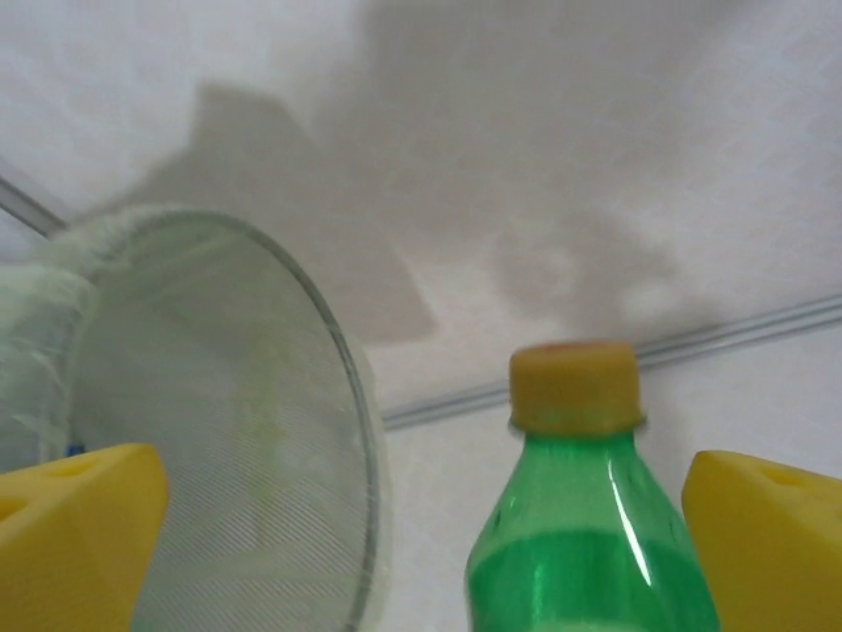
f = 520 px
What is the depth gap between the gripper fingertips and the bin at <251, 396>, along the approach direction only?
1) 3.8 cm 2) 13.5 cm 3) 25.5 cm 4) 7.2 cm
3
For alignment with the bin at <251, 396>, is a left correction of the hand required?
1) No 2) Yes
2
